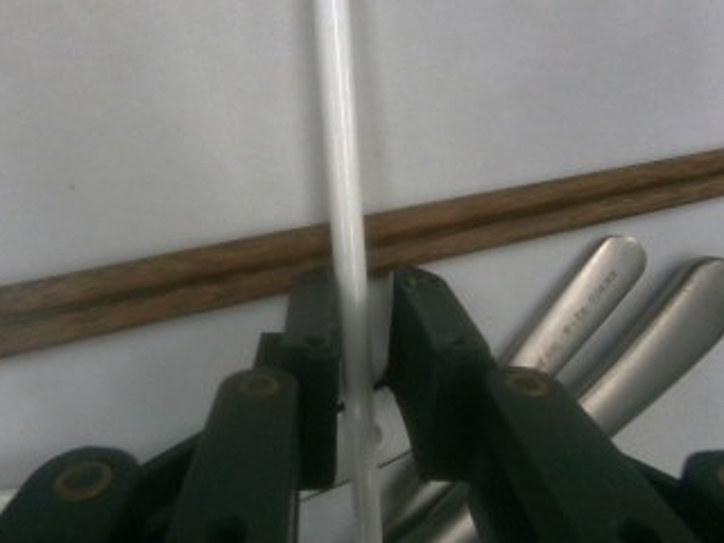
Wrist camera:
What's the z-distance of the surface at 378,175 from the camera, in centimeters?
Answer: Looks like 11.1 cm.
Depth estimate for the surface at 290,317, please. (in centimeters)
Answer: I'd estimate 7.7 cm.
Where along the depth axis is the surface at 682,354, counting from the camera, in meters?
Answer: 0.119 m, roughly.
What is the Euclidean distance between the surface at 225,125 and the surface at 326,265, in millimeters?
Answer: About 38 mm.
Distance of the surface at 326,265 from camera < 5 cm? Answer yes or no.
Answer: no
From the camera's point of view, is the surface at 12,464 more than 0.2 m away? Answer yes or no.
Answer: no
